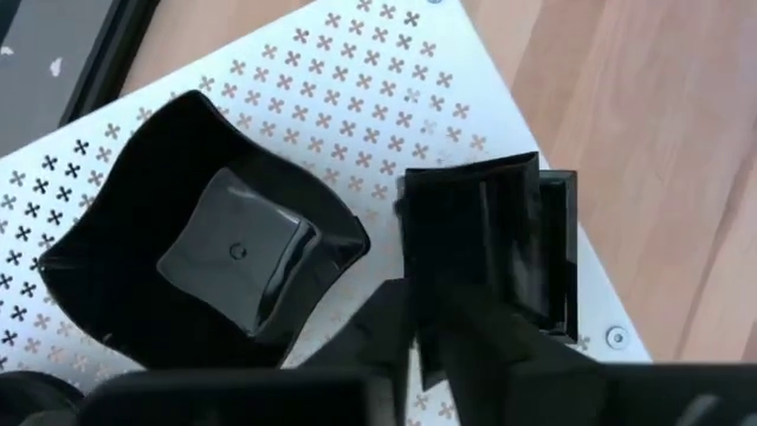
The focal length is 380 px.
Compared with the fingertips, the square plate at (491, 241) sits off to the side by 3.1 cm to the right.
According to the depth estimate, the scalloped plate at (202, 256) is 16.1 cm from the camera.
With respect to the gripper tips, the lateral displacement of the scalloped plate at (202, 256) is 8.6 cm to the left.
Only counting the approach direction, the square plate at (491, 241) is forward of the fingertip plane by 3.7 cm.
